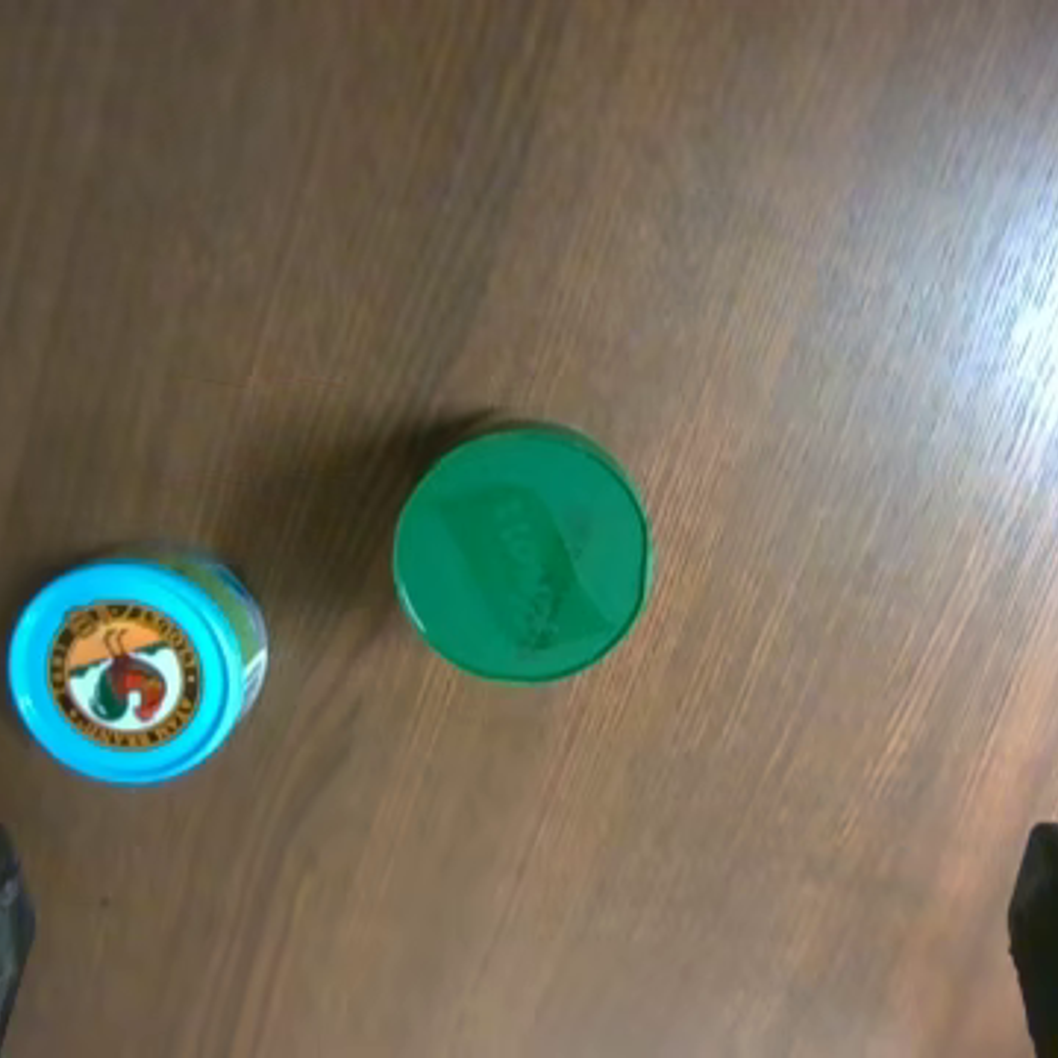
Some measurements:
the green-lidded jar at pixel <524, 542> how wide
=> 6.4 cm
